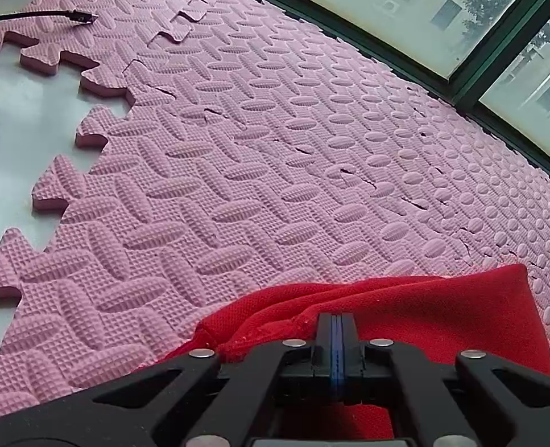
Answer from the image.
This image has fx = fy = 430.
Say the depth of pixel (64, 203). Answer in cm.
Roughly 20.1 cm from the viewpoint.
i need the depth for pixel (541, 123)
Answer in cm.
Close to 62.2 cm.
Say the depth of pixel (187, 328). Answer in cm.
The camera is 18.6 cm from pixel (187, 328).
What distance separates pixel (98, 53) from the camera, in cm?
Estimated at 28.4 cm.
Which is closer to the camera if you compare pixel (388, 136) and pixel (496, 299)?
Pixel (496, 299).
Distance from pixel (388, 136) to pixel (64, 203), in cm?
Close to 30.3 cm.
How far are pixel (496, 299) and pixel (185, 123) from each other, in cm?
Best guess: 22.2 cm.
